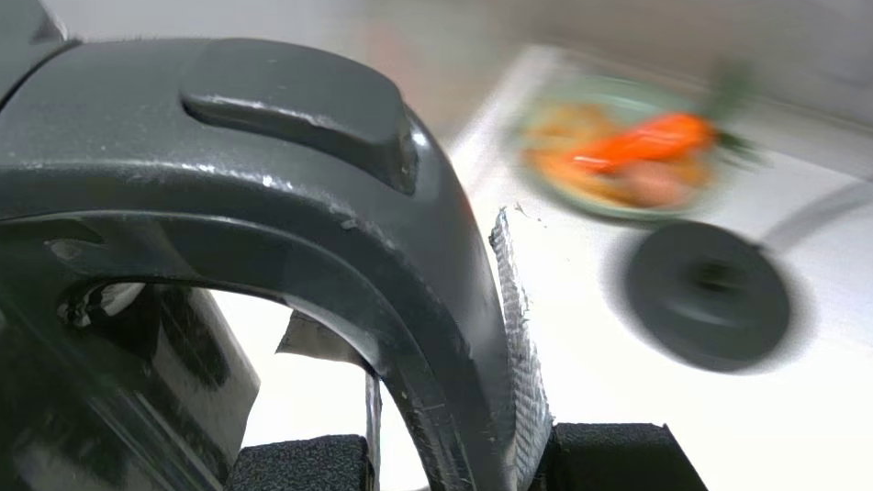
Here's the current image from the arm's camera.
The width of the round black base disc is 0.132 metres.
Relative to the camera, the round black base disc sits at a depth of 0.494 metres.
